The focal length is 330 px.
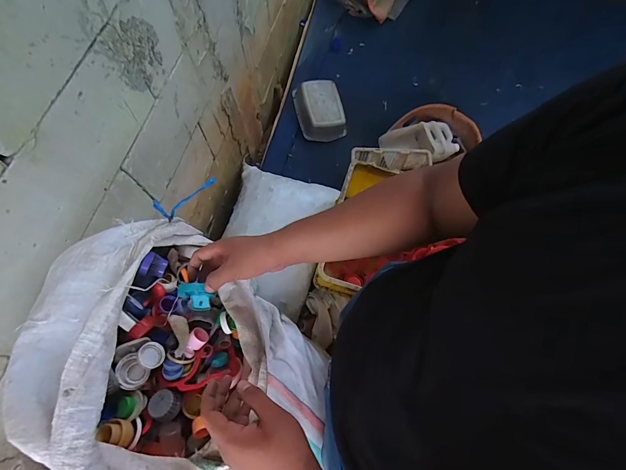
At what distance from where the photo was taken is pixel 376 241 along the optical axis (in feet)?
1.55

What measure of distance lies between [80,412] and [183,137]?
2.540 feet

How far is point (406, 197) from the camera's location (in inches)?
17.10

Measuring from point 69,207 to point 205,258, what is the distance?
0.33 meters

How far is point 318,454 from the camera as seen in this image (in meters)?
0.86

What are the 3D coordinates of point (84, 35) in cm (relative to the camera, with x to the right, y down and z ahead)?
(-40.4, -35.4, 58.0)

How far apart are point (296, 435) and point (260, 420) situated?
0.146 feet

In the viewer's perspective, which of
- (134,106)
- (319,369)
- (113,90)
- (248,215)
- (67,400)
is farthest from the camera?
(248,215)

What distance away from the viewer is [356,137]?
5.715 feet

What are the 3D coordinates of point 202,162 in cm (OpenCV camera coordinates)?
(-38.8, -25.4, 115.3)

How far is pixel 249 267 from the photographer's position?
0.48 meters

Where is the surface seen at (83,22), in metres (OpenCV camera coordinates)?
(-0.402, -0.372, 0.574)

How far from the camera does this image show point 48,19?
1.670 feet

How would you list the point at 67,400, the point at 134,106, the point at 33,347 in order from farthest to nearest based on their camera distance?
the point at 134,106 > the point at 33,347 > the point at 67,400

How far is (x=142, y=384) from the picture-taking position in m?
0.52

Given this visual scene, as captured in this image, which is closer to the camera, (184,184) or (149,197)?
(149,197)

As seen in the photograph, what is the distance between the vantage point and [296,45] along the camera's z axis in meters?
1.97

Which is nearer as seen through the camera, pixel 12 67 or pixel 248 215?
pixel 12 67

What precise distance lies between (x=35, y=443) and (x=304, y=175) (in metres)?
1.49

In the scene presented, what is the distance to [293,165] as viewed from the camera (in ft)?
5.61

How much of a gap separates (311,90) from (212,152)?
2.463ft

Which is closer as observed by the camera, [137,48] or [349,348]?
[349,348]

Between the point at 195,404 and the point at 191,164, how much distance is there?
2.492 feet
